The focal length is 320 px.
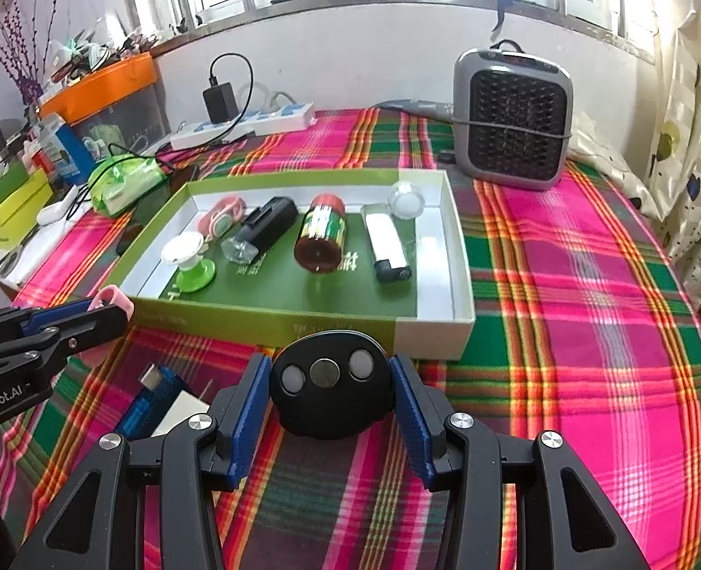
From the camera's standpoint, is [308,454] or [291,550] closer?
[291,550]

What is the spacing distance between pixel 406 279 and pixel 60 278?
1.237ft

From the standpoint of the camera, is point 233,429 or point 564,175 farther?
point 564,175

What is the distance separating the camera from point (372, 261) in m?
0.217

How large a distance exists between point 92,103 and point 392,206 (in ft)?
1.926

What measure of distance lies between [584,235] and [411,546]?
26.9 centimetres

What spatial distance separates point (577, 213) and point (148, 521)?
0.406 m

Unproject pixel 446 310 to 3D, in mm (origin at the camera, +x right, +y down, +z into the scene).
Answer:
(58, 15, 183)

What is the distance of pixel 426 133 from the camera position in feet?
1.268

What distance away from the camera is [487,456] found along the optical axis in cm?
6.4

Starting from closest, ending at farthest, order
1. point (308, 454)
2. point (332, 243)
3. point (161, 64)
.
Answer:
point (308, 454), point (332, 243), point (161, 64)

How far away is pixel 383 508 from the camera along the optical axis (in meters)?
0.114

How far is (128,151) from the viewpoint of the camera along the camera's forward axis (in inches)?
18.91

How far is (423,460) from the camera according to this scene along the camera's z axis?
73 millimetres

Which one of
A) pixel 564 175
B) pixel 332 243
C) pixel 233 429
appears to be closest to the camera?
pixel 233 429

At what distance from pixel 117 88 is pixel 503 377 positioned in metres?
0.701

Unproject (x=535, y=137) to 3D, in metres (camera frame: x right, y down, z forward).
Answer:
(0.171, -0.132, 0.228)

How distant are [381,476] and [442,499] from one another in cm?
3.1

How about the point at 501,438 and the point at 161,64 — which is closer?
the point at 501,438

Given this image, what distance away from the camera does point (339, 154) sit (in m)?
0.352

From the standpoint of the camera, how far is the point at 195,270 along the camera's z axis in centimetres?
20.9

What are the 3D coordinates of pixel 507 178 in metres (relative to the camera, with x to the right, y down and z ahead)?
(0.154, -0.101, 0.265)

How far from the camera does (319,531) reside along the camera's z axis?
108 mm
